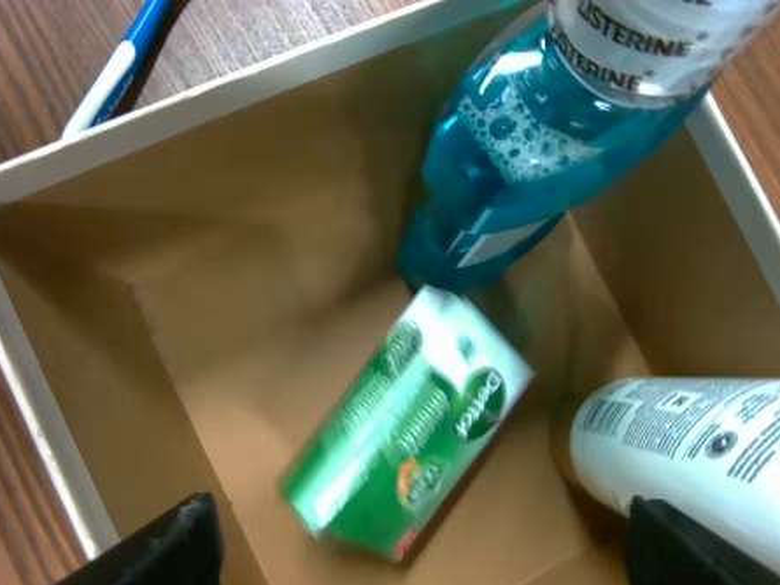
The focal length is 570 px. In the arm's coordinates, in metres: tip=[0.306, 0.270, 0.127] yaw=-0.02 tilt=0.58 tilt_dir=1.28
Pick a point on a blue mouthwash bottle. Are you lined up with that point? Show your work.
Blue mouthwash bottle: at (581, 88)
Where the gripper would land: (386, 449)
Gap right in the image ≈ 0.025 m
Gap up in the image ≈ 0.077 m
Image right, in the arm's axes = (cos(yaw), sin(yaw)) = (cos(-0.02), sin(-0.02)) = (1.000, -0.020)
Image up, in the arm's axes = (-sin(yaw), cos(yaw)) = (0.020, 1.000)
Move = gap right × image right + gap up × image up = 0.025 × (1.000, -0.020) + 0.077 × (0.020, 1.000) = (0.027, 0.076) m
Goal = tip + move = (0.306, 0.270) + (0.027, 0.076) = (0.333, 0.346) m
Distance to move = √(0.027² + 0.076²) = 0.081 m
Lined up (within 0.02 m)? 0.081 ≥ 0.02, so no
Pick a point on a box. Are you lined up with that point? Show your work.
Box: at (172, 247)
Where the gripper would land: (386, 449)
Gap right in the image ≈ -0.080 m
Gap up in the image ≈ 0.073 m
Image right, in the arm's axes = (cos(yaw), sin(yaw)) = (cos(-0.02), sin(-0.02)) = (1.000, -0.020)
Image up, in the arm's axes = (-sin(yaw), cos(yaw)) = (0.020, 1.000)
Move = gap right × image right + gap up × image up = -0.080 × (1.000, -0.020) + 0.073 × (0.020, 1.000) = (-0.079, 0.075) m
Goal = tip + move = (0.306, 0.270) + (-0.079, 0.075) = (0.227, 0.345) m
Distance to move = √((-0.079)² + 0.075²) = 0.109 m
Lined up (within 0.02 m)? 0.109 ≥ 0.02, so no
